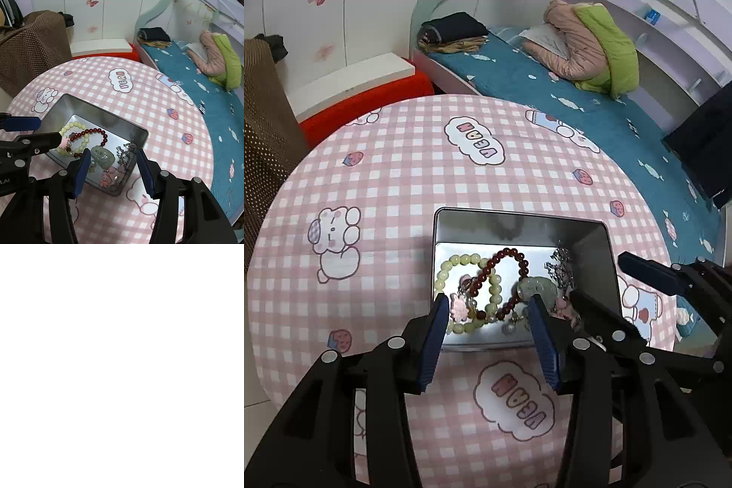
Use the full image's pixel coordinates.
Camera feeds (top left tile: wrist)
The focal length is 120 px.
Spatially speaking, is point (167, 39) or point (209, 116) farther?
point (167, 39)

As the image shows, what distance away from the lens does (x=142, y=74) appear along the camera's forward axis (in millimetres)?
307

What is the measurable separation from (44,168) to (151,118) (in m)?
0.234

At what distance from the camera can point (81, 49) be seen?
92.3 cm

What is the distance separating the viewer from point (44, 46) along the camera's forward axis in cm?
41.8

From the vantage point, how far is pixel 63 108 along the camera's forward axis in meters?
0.182

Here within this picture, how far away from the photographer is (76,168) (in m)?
0.083

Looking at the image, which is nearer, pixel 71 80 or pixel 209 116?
pixel 71 80

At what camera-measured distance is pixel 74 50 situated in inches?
35.95

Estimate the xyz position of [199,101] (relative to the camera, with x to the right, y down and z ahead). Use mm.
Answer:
(557, -142, 690)

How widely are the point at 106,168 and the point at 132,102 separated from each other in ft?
0.488

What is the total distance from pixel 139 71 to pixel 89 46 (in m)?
0.960

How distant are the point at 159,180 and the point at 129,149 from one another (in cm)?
12.7

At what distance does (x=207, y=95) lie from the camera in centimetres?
75.0

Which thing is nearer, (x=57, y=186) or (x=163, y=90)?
(x=57, y=186)

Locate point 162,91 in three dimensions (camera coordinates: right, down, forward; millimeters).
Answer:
(107, -77, 283)

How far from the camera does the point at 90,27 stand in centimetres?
91.3

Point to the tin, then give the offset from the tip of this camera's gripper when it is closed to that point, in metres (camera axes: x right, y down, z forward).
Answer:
[95,111], offset (-0.032, -0.053, 0.042)

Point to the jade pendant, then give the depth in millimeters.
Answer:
(103,155), 190 millimeters
